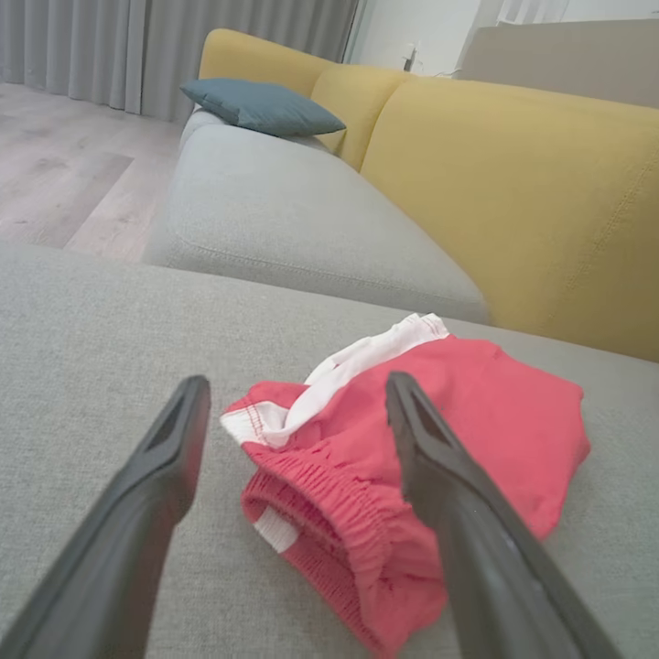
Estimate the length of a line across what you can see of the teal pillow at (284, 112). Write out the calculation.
True span ≈ 65.5 cm
Edges: (182, 86), (344, 127)
Span in the image = sqrt((344 - 182)^2 + (127 - 86)^2) = 167 px
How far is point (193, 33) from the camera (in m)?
3.16
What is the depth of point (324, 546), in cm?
18.9
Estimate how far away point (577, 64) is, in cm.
112.0
